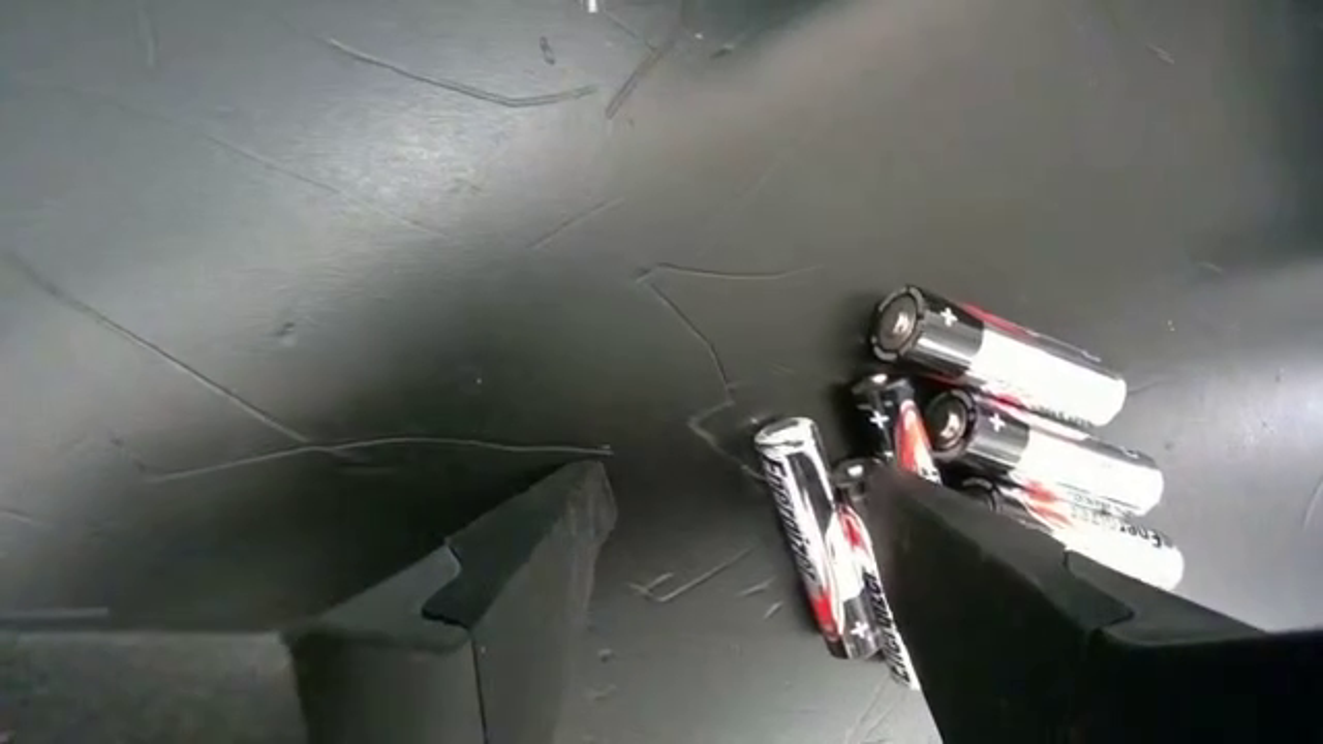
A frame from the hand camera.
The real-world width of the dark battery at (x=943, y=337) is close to 0.5 inches.
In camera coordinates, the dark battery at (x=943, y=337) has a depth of 4.2 inches.
